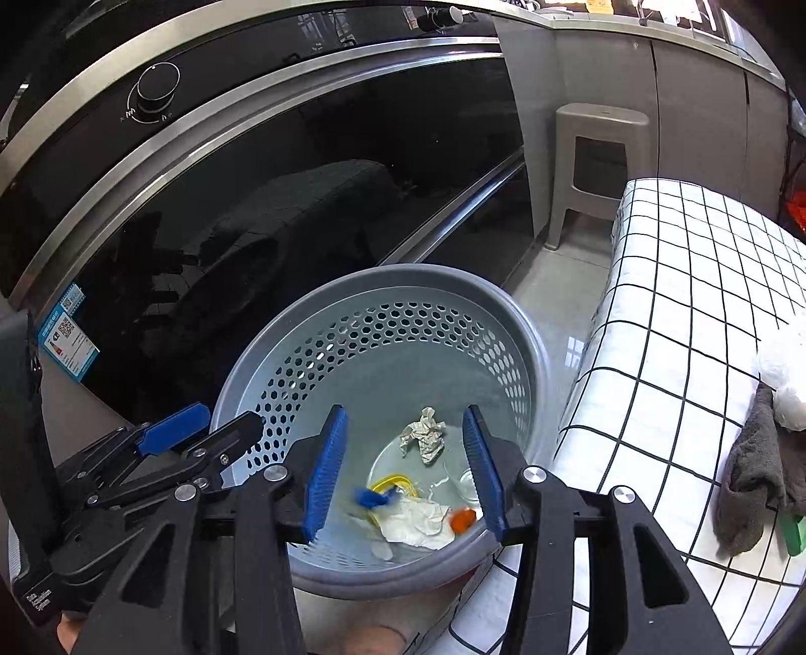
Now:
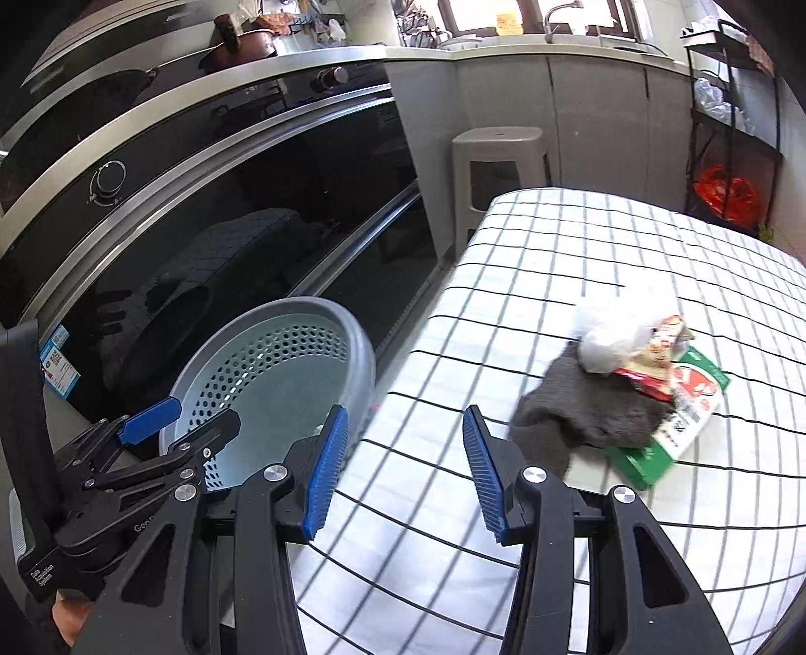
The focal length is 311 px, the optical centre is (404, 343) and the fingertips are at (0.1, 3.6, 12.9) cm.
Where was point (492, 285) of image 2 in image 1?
[671, 291]
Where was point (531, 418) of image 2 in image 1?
[750, 484]
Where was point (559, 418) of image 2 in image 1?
[771, 485]
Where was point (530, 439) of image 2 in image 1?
[741, 506]
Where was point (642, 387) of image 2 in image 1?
out of view
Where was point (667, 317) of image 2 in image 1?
out of view
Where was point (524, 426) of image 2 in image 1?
[740, 491]
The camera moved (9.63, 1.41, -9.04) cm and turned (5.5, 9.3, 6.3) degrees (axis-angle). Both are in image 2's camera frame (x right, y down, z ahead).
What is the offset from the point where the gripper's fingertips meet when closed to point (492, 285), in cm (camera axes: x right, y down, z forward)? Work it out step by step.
In image 1: (671, 291)
Lens distortion: too large to triangulate
Estimated depth ≈ 31.6 cm
Right of the camera ≈ 9.4 cm
Down from the camera ≈ -6.1 cm
Offset = (right, down, depth) − fingertips = (9.4, -6.1, 31.6) − (0.1, 3.6, 12.9) = (9.3, -9.7, 18.7) cm
Would closing now pinch that exact spot? no
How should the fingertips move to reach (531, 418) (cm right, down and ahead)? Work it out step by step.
In image 1: (750, 484)
Lens distortion: too large to triangulate
Estimated depth ≈ 17.8 cm
Right of the camera ≈ 7.9 cm
Down from the camera ≈ 4.7 cm
Offset = (right, down, depth) − fingertips = (7.9, 4.7, 17.8) − (0.1, 3.6, 12.9) = (7.8, 1.1, 4.9) cm
Would closing now pinch that exact spot? no
